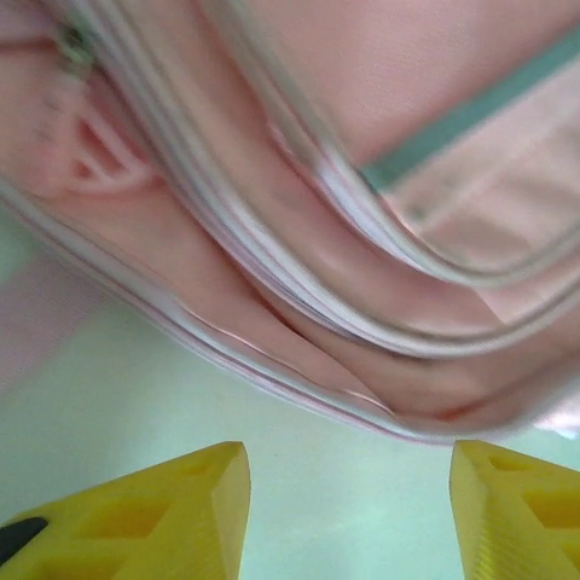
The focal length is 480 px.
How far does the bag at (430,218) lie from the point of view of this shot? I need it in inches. 5.4 inches
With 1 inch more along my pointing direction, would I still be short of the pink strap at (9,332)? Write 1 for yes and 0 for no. 1
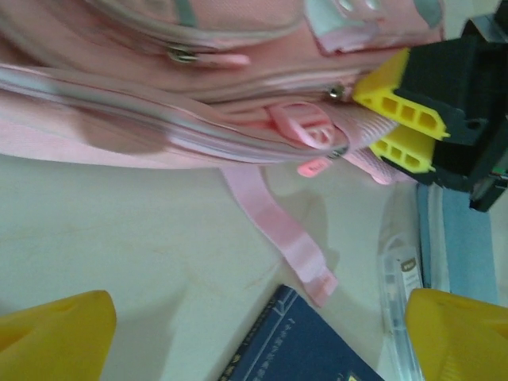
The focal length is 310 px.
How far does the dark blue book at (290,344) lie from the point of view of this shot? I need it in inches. 8.0 inches
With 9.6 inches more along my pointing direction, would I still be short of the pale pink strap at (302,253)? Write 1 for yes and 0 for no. 0
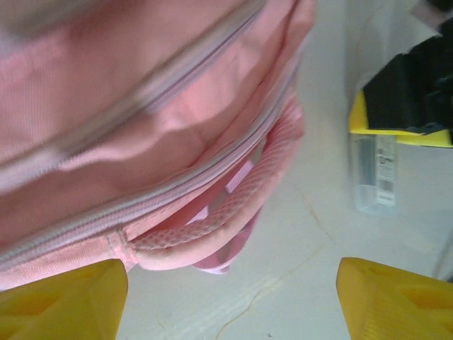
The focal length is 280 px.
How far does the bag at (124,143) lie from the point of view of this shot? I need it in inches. 4.7 inches
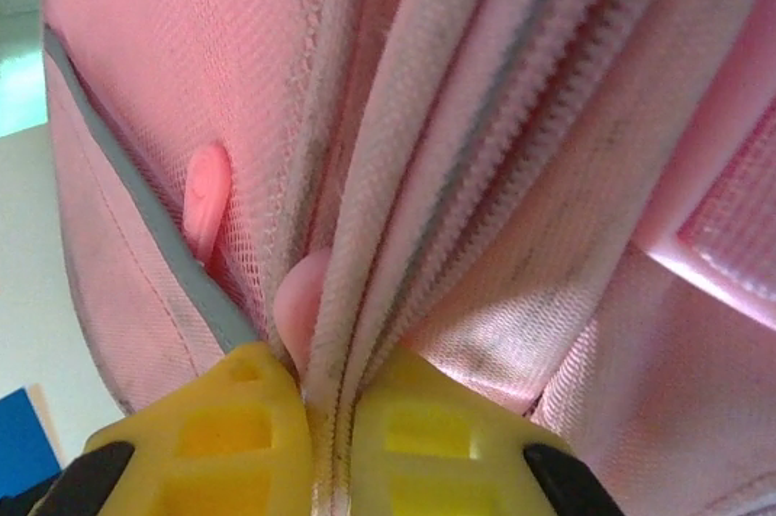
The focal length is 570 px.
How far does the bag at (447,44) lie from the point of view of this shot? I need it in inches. 2.4 inches
